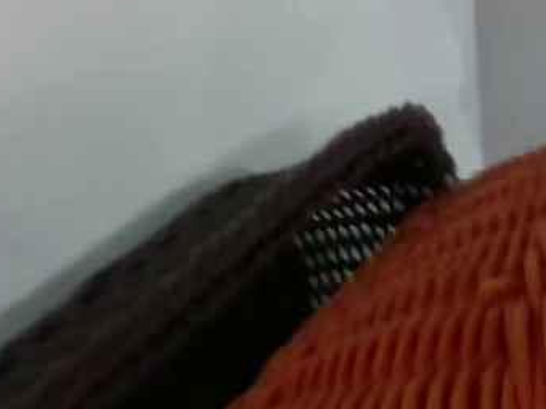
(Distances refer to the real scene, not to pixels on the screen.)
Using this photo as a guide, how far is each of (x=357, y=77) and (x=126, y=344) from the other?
29.8 centimetres

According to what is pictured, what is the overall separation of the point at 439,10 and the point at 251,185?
10.02 inches

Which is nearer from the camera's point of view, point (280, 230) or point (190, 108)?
point (280, 230)

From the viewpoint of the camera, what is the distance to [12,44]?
0.33m

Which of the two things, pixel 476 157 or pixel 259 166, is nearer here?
pixel 259 166

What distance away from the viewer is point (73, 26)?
0.35 metres

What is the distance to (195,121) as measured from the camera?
0.41m

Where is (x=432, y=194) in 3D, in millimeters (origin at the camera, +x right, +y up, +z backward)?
(67, 4, -408)

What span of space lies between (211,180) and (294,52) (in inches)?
3.43

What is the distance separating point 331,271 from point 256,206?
0.15m

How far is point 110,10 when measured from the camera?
367 millimetres

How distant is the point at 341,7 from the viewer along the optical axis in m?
0.50

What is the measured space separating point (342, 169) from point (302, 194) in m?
0.03

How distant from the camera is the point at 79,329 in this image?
0.30 m

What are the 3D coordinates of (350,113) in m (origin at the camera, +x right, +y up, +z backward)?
(0.041, 0.048, -0.517)

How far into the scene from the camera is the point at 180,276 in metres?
0.28

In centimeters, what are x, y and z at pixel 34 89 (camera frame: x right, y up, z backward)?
(-8.1, 3.9, -33.9)

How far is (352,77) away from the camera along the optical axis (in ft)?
1.70

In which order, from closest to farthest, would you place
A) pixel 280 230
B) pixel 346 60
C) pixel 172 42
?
1. pixel 280 230
2. pixel 172 42
3. pixel 346 60

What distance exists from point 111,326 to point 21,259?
0.303ft

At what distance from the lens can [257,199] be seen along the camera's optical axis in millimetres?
310

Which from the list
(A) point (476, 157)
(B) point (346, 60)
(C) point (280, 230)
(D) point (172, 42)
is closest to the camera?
(C) point (280, 230)

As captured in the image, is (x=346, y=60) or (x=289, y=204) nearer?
(x=289, y=204)
